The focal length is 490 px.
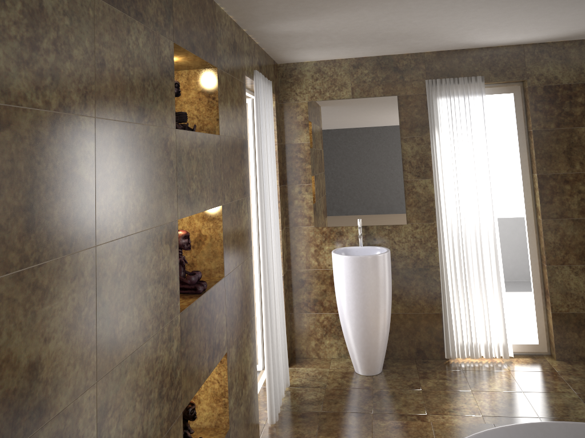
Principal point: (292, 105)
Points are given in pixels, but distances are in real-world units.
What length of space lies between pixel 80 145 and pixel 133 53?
1.45 feet

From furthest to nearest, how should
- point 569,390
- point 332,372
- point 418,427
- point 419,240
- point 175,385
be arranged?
point 419,240, point 332,372, point 569,390, point 418,427, point 175,385

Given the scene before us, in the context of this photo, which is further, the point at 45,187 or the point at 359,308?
the point at 359,308

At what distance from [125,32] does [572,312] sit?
3954mm

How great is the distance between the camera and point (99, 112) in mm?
1429

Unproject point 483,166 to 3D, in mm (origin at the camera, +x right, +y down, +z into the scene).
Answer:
(1559, 500, 4028)

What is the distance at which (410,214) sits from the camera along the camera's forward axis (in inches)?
161

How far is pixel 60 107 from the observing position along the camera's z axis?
125 centimetres

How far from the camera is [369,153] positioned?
13.7ft

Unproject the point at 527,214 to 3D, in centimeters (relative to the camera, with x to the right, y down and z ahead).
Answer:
(192, 89, 404)

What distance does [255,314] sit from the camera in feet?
13.0

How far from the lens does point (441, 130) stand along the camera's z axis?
4080 mm

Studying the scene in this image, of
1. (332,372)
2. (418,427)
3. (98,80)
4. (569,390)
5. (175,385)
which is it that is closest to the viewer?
(98,80)

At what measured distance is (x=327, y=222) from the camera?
4180 mm

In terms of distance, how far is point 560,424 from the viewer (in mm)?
2568

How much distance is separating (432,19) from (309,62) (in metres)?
1.39

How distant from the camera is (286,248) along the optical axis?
4.21 metres

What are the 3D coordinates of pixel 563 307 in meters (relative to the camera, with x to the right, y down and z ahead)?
(2.11, 1.57, 3.83)

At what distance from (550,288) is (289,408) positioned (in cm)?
220

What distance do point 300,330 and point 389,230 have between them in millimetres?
1125

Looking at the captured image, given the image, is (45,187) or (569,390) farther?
(569,390)

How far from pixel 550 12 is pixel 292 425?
3.08 metres

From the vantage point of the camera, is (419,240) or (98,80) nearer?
(98,80)
